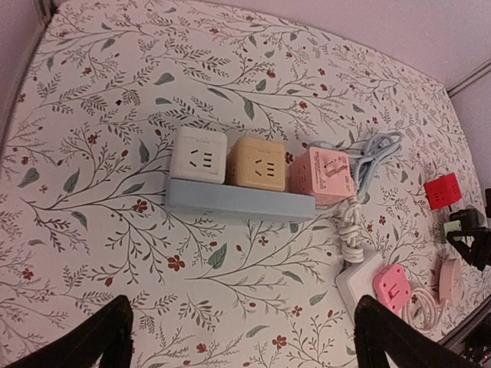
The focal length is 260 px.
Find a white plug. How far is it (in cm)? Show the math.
Location: (200, 149)
Edge pixels: (173, 151), (226, 158)
Size in pixels = √((226 - 173)² + (158 - 151)²) = 53 px
Real size ≈ 5.5 cm
Distance = focal length × real size / size in pixels = 260 × 5.5 / 53 = 27.0 cm
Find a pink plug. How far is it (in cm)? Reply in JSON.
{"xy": [391, 285], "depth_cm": 30.6}
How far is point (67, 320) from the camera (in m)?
0.215
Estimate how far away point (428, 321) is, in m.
0.327
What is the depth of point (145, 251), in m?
0.270
